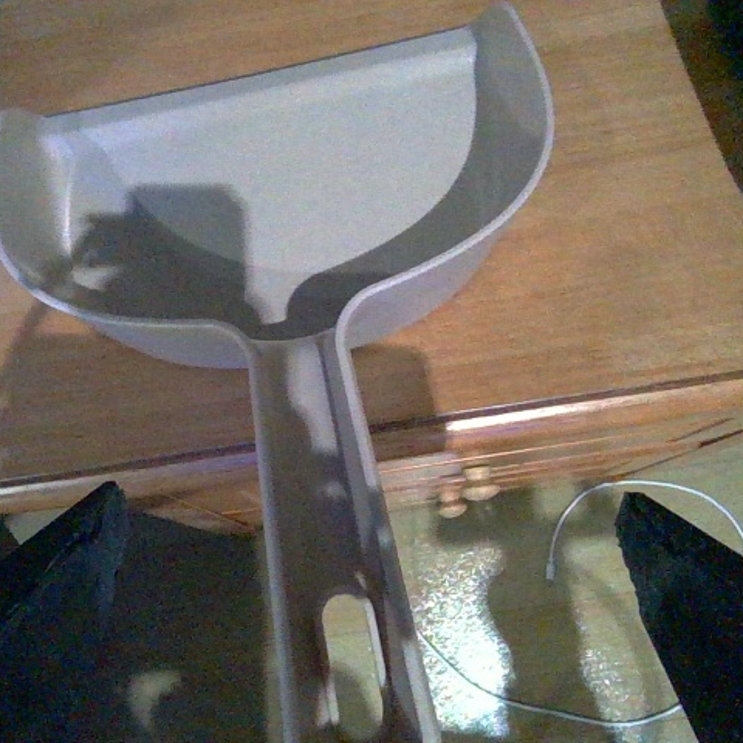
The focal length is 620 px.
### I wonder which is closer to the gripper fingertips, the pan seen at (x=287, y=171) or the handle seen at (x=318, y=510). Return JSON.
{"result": "handle"}

